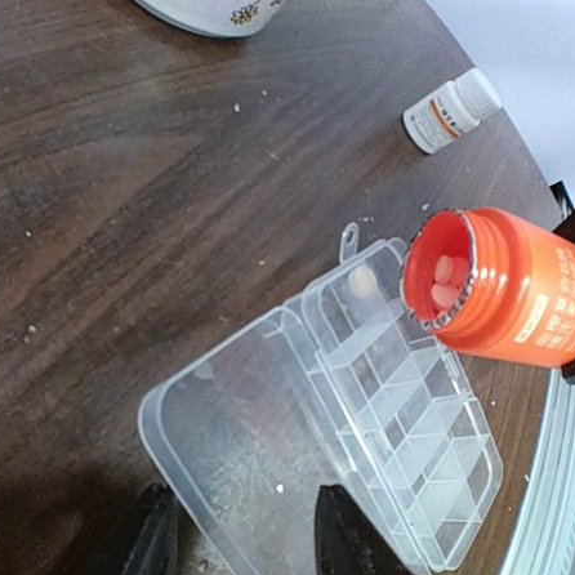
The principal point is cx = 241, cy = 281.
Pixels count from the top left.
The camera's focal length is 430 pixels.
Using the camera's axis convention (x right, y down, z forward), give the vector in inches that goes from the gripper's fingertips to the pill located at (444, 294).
(2.5, -1.9, 1.5)
